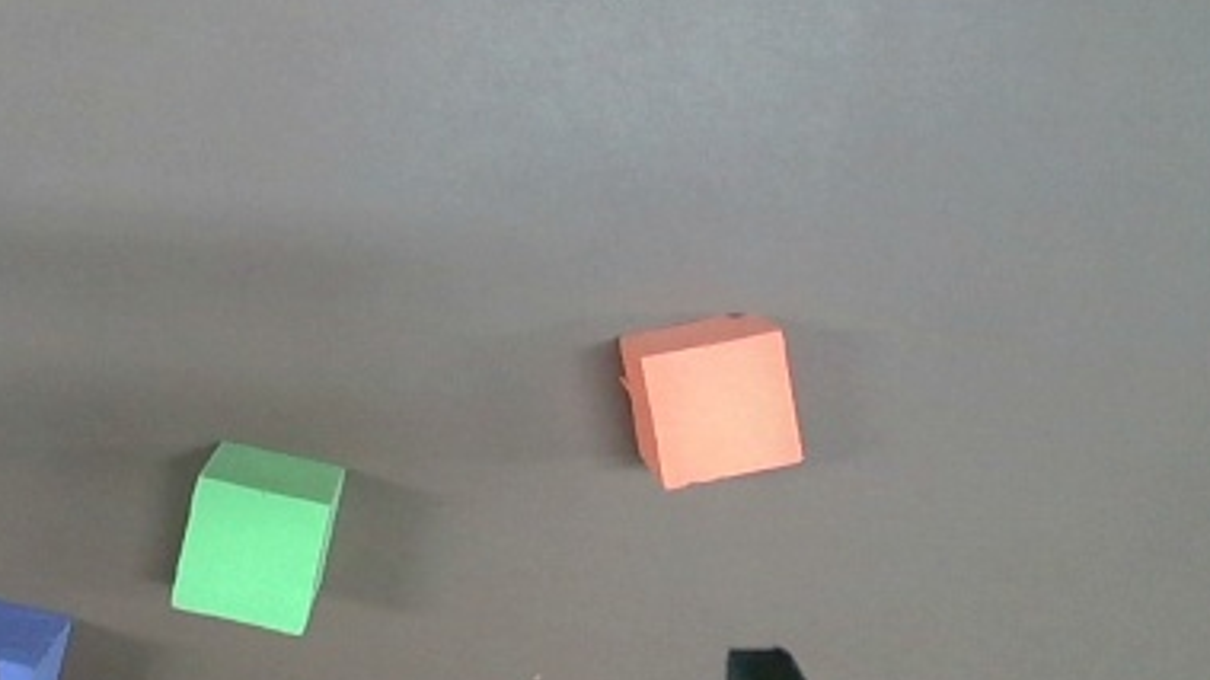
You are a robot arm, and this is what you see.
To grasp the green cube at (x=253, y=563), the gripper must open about 6 cm.
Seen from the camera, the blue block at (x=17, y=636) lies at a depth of 56 cm.
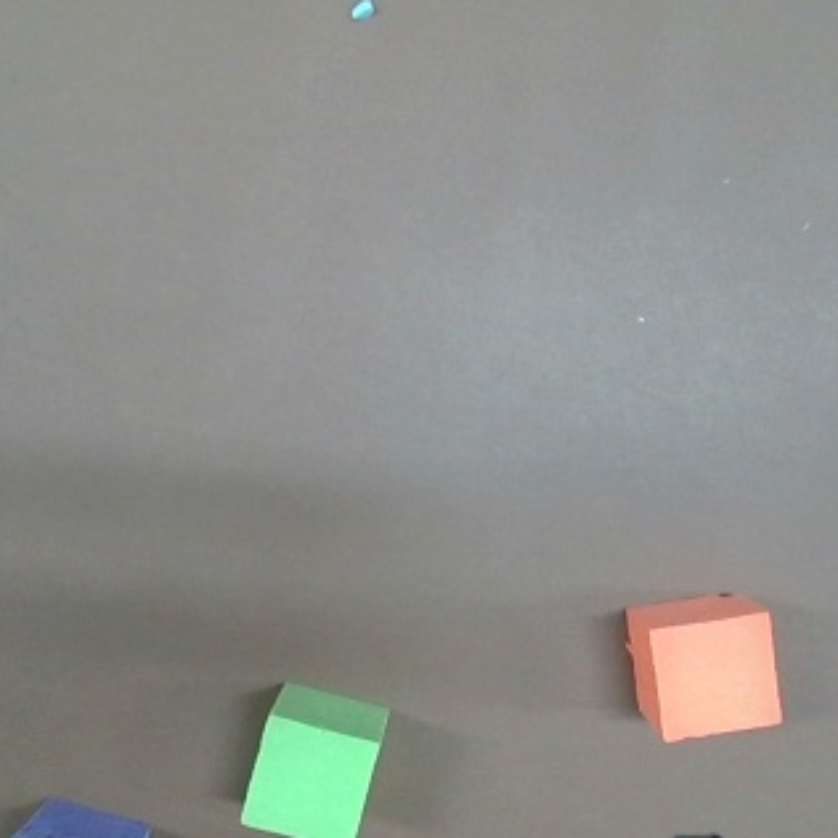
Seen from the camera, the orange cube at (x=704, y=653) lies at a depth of 51 cm.
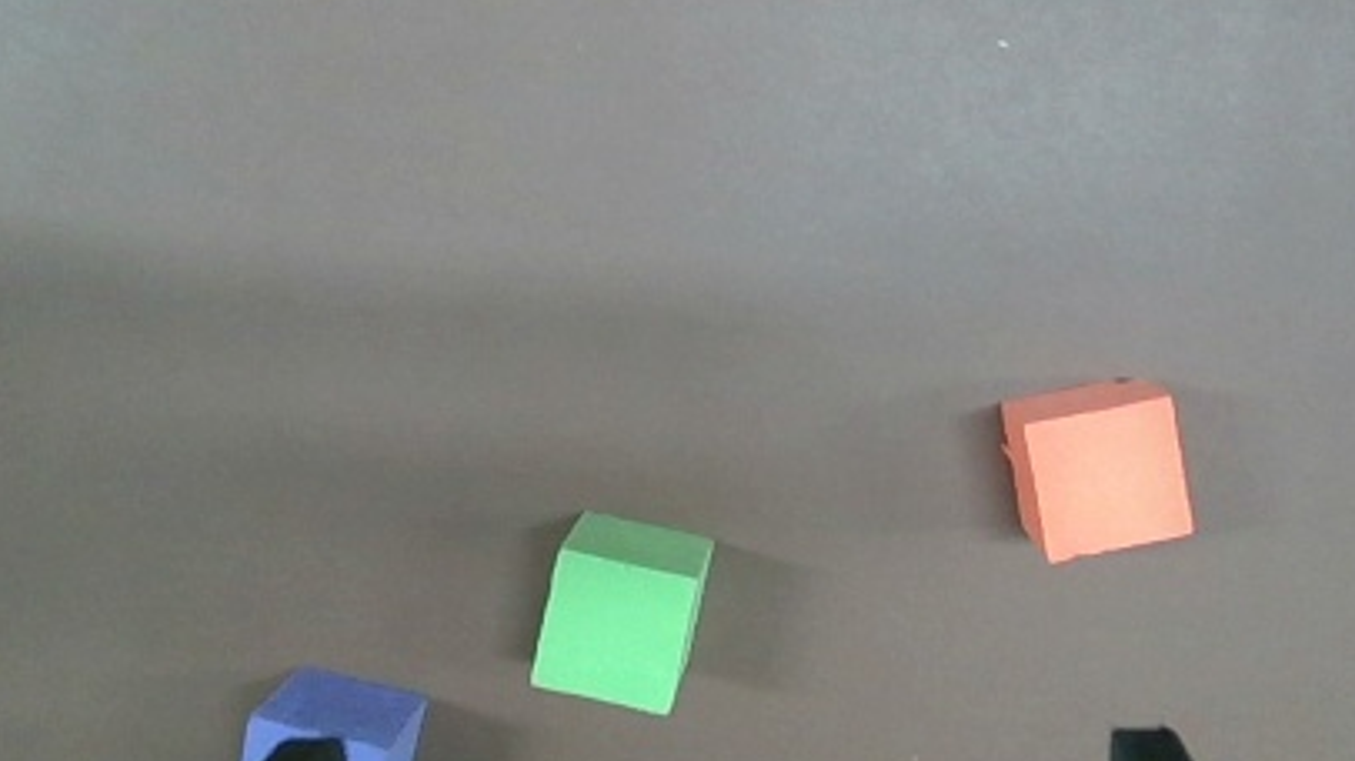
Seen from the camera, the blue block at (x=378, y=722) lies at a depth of 55 cm.
